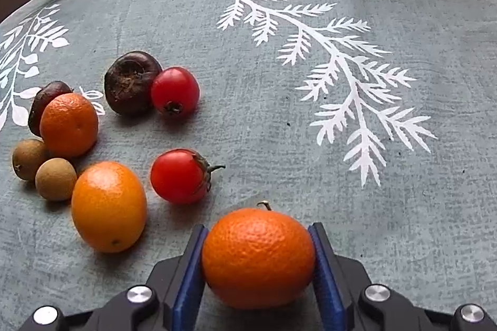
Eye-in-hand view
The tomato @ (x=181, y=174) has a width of 2.9 cm.
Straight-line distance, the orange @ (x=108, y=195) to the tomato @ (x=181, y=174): 3.4 cm.
